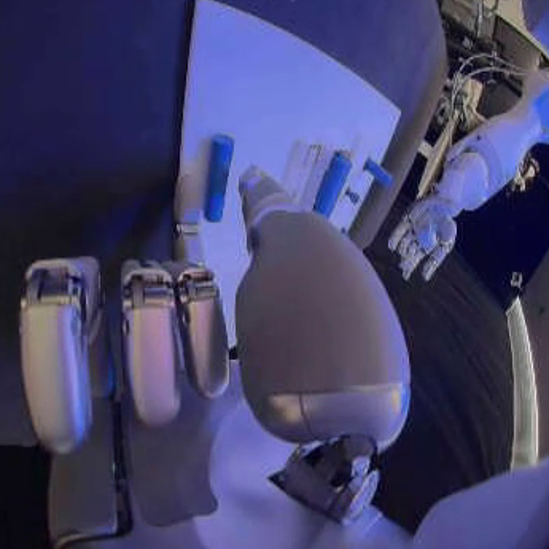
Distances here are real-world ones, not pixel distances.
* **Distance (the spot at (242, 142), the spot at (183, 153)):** 0.046 metres
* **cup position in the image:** not visible
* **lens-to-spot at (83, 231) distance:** 0.094 metres
